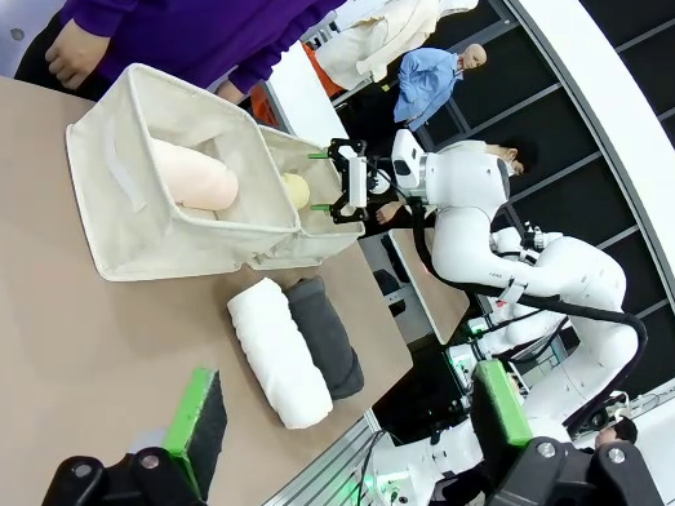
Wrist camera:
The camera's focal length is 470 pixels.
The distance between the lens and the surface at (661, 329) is 354.9 centimeters.
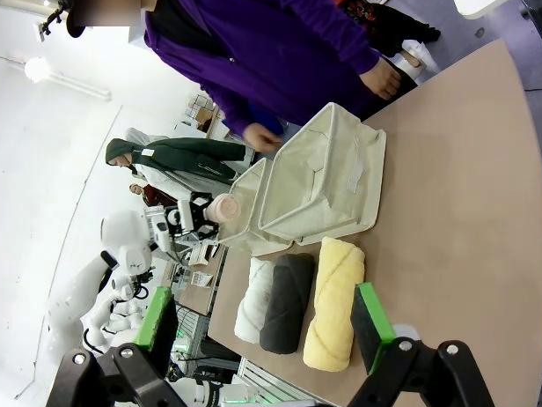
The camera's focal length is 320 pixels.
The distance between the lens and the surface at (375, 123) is 67.0 centimeters.
